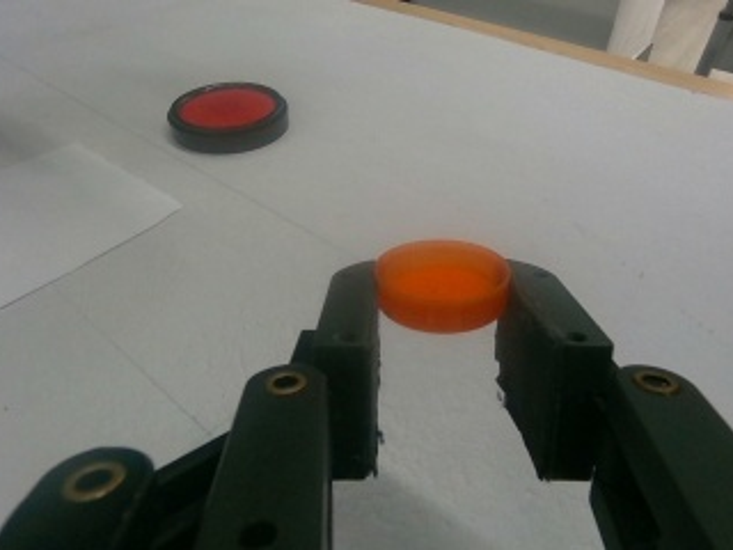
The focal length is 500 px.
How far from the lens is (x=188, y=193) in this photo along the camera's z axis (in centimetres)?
25.5

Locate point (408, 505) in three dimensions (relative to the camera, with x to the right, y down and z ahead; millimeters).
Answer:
(12, 65, 140)

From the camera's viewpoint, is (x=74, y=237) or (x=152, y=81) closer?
(x=74, y=237)

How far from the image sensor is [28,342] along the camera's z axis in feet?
0.611

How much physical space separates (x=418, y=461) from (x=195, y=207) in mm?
164

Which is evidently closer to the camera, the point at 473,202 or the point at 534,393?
the point at 534,393

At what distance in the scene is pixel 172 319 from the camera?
7.59 inches

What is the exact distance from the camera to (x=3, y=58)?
382 millimetres

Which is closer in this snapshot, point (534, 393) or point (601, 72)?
point (534, 393)

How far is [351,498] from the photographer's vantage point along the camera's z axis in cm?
14.2

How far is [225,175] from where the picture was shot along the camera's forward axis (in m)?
0.266

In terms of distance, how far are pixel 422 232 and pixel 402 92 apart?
0.510ft

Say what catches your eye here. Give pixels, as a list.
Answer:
- shallow orange cap (440, 283)

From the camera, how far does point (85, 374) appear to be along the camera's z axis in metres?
0.175

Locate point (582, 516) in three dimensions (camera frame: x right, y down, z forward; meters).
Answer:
(0.061, 0.068, 0.135)

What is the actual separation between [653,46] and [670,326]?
7.255 feet

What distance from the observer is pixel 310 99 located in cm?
33.4

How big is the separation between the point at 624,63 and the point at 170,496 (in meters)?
0.504
